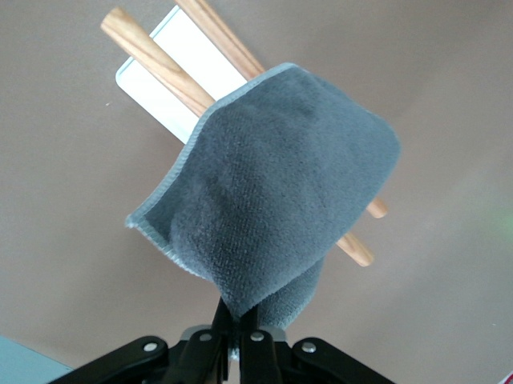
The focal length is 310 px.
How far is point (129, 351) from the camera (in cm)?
10.6
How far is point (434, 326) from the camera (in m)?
0.488
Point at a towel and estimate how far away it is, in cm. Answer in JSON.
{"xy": [282, 164], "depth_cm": 15.1}
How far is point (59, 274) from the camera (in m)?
0.317
